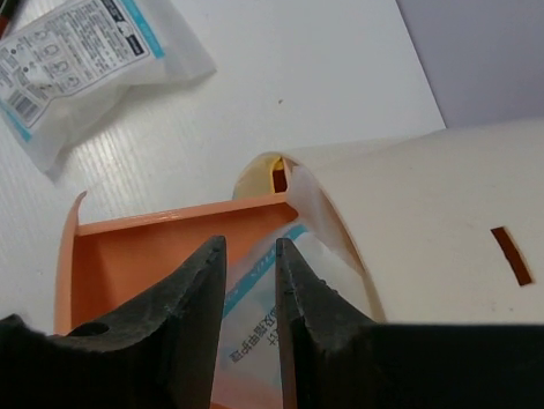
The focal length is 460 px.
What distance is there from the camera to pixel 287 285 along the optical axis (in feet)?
0.346

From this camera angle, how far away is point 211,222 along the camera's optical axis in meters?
0.183

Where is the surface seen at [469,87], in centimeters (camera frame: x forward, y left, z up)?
(38.2, -16.8, 10.0)

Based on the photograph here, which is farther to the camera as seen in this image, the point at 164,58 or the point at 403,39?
the point at 403,39

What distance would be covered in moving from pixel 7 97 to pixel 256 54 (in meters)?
0.195

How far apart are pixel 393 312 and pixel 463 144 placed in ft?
0.323

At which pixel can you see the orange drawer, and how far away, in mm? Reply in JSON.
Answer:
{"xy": [118, 262], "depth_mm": 186}

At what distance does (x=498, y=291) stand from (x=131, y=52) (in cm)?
28.0

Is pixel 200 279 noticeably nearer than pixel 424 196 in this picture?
Yes

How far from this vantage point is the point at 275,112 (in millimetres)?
389

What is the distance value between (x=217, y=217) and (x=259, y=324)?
44 millimetres

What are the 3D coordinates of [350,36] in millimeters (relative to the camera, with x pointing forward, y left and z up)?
(408, -71, 153)

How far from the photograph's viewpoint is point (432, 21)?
1.281 feet

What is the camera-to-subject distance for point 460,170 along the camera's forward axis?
0.611 feet

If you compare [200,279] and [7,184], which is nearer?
[200,279]

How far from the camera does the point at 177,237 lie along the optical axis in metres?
0.189

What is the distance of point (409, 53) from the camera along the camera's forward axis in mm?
422

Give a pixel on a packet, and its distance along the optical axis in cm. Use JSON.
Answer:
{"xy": [254, 314], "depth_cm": 16.7}

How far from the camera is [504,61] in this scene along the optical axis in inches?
13.28
